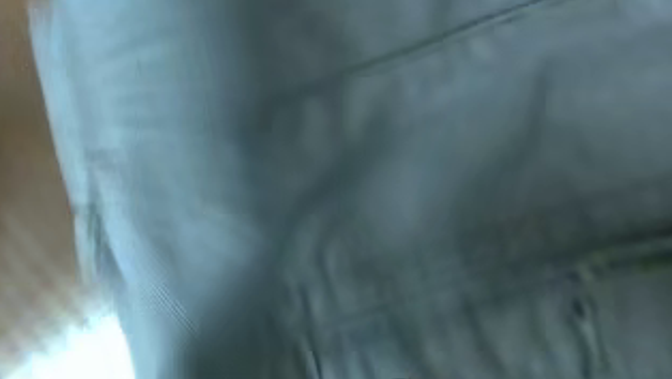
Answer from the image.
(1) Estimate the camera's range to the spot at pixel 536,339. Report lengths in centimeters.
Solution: 17.8 centimeters.
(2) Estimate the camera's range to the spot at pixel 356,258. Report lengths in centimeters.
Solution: 18.6 centimeters.
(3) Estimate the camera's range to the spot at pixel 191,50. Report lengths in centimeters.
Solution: 18.9 centimeters.
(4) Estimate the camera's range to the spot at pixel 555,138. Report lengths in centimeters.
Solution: 18.1 centimeters.
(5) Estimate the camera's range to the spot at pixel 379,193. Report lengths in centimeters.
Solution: 18.7 centimeters.
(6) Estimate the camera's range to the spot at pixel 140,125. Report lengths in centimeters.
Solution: 19.1 centimeters.
